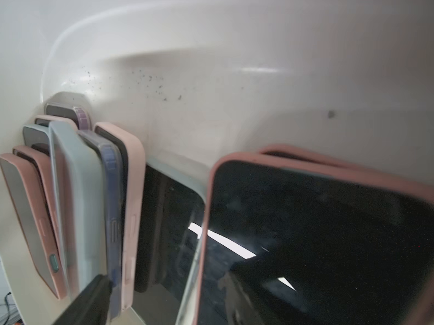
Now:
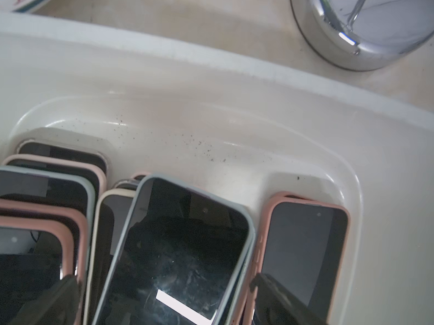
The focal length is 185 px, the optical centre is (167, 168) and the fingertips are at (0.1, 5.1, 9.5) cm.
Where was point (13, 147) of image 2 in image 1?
[43, 111]
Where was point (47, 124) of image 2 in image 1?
[59, 87]
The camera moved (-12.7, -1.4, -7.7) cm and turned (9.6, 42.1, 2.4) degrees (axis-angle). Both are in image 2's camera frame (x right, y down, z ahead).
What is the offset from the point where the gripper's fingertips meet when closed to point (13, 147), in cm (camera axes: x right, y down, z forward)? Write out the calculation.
In image 1: (43, 111)
Lens distortion: small
With the camera's turn undone = (43, 111) rotated by (-9.6, -42.1, -2.4) degrees = (-516, 81)
Disparity in x = -516 − 13 = -529 px
Pixels from centre = -516 − 167 = -683 px
Depth = (focal length × move right − pixels from centre × move ahead) ÷ disparity = (185 × (-12.7) − (-683) × (-7.7)) ÷ (-529) = (-2349.5 − 5259.1) ÷ (-529) = -7608.6 ÷ (-529) = 14.4 cm
Right of the camera = (x − centre x) × depth ÷ focal length = (13 − 167) × 14.4 ÷ 185 = -12.0 cm
Down from the camera = (y − centre y) × depth ÷ focal length = (147 − 168) × 14.4 ÷ 185 = -1.6 cm
From the fingertips = (right, down, depth) − fingertips = (-12.0, -1.6, 14.4) − (0.1, 5.1, 9.5) = (-12.1, -6.7, 4.9) cm
Between the fingers? no
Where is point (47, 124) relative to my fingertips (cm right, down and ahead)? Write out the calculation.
In image 1: (59, 87)
Lens distortion: small
With the camera's turn undone = (59, 87) rotated by (-9.6, -42.1, -2.4) degrees = (-362, 39)
Disparity in x = -362 − 47 = -409 px
Pixels from centre = -362 − 167 = -529 px
Depth = (focal length × move right − pixels from centre × move ahead) ÷ disparity = (185 × (-12.7) − (-529) × (-7.7)) ÷ (-409) = (-2349.5 − 4073.3) ÷ (-409) = -6422.8 ÷ (-409) = 15.7 cm
Right of the camera ≈ -10.2 cm
Down from the camera ≈ -3.5 cm
From the fingertips = (right, down, depth) − fingertips = (-10.2, -3.5, 15.7) − (0.1, 5.1, 9.5) = (-10.3, -8.6, 6.2) cm
Between the fingers? no
